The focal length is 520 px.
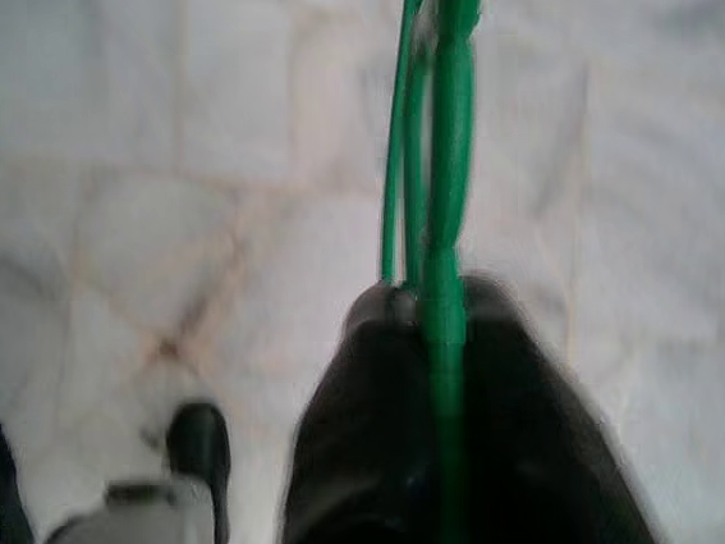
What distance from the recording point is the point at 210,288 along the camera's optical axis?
2.104 feet

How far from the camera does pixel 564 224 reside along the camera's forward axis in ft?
2.447

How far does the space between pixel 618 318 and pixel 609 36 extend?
1.436 feet

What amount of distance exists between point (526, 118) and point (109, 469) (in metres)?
0.718

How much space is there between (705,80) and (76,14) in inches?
36.72

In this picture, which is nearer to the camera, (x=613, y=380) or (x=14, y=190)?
(x=14, y=190)

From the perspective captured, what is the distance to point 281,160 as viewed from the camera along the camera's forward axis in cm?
66.0

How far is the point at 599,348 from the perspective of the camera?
2.468ft

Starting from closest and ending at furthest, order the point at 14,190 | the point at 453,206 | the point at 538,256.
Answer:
the point at 453,206 → the point at 14,190 → the point at 538,256

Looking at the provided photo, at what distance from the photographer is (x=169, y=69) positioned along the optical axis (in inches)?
25.16

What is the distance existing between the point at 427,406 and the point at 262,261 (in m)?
0.609

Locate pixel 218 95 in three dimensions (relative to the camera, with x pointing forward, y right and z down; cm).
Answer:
(64.8, -18.1, -22.2)

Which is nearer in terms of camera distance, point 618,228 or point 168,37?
point 168,37

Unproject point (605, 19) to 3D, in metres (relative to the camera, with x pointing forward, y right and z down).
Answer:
(0.812, 0.380, -0.394)

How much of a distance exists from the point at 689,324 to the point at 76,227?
2.880 feet

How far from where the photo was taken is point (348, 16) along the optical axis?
2.222 feet

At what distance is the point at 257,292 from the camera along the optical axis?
0.651 meters

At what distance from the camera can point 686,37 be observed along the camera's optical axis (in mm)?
844

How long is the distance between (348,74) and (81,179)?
0.358 meters

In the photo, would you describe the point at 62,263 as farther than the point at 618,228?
No

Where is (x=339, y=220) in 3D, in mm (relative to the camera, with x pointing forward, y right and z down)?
(671, -29, -66)

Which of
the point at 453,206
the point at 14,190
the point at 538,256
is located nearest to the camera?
the point at 453,206

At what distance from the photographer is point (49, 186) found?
0.612m
